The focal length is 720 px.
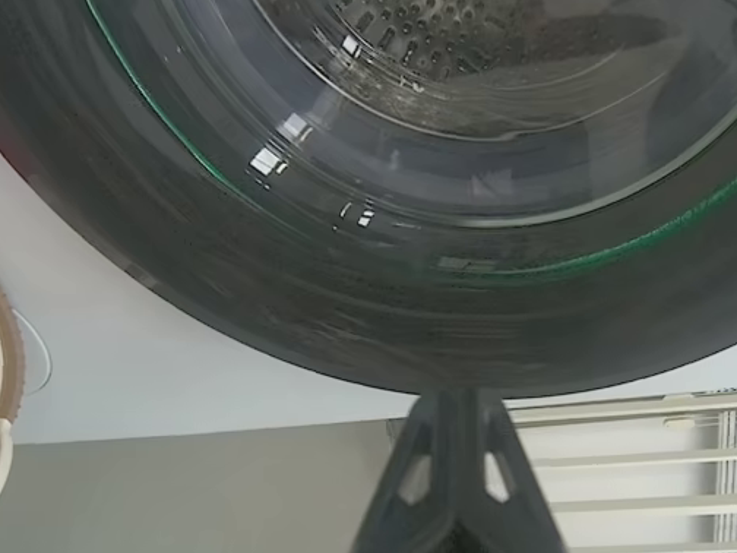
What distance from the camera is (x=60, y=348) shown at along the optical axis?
1.923 feet

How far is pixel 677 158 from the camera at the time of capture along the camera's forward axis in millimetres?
389

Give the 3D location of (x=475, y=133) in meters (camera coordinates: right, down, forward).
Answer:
(0.067, -0.087, 0.436)

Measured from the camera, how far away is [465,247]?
0.431m

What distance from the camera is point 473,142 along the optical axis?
438 millimetres

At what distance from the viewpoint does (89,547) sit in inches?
31.96

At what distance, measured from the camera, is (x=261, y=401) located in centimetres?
57.2

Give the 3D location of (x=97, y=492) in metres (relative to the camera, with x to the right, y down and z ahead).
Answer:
(-0.309, 0.249, 0.831)

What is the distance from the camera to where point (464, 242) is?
43.0 cm

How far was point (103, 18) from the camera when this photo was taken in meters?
0.390

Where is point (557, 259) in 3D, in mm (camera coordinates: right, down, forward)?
(115, -10, 417)

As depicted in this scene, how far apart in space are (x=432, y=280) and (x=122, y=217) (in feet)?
0.599

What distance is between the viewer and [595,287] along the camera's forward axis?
1.353 ft
